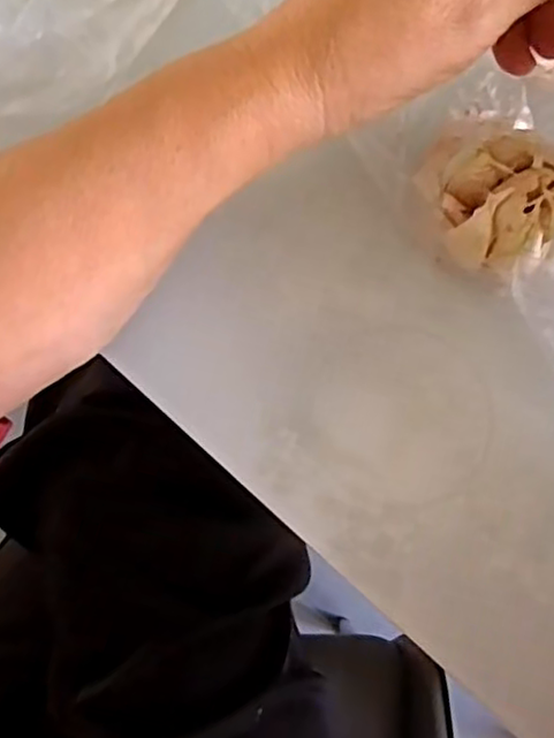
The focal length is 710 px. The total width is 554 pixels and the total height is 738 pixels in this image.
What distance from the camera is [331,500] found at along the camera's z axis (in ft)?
0.865

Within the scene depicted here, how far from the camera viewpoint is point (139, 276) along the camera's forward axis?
0.251 m

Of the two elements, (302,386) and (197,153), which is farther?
(302,386)

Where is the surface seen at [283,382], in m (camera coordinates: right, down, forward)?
(0.003, 0.005, 0.276)

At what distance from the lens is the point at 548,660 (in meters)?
0.247

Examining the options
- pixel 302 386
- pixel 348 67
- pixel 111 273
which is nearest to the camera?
pixel 348 67

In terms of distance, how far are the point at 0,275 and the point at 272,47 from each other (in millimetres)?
112

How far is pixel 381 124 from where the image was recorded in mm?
294

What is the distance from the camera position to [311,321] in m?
0.282

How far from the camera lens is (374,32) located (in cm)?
20.9

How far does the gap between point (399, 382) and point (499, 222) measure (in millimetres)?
69

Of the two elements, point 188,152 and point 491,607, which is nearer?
point 188,152

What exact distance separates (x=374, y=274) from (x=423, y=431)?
65mm

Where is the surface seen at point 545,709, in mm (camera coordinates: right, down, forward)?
(93, 118, 242)

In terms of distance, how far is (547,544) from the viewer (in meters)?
0.255

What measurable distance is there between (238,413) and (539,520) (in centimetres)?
11.8

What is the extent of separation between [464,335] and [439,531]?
75mm

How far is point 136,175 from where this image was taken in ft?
0.752

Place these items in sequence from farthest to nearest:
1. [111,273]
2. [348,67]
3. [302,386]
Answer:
1. [302,386]
2. [111,273]
3. [348,67]

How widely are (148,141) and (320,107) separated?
55 mm

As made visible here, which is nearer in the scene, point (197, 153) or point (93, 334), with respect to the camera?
point (197, 153)

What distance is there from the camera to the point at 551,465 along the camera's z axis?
26.1cm

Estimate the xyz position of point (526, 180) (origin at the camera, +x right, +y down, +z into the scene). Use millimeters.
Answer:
(89, -67, 253)
